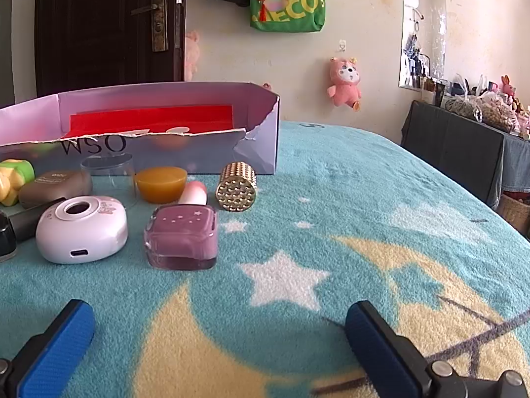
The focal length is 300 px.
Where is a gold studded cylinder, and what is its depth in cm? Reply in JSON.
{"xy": [237, 190], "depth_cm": 18.9}
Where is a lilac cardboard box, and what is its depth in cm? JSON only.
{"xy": [28, 130], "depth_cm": 33.7}
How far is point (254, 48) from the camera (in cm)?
117.7
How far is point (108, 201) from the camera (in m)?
0.15
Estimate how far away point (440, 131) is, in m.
1.01
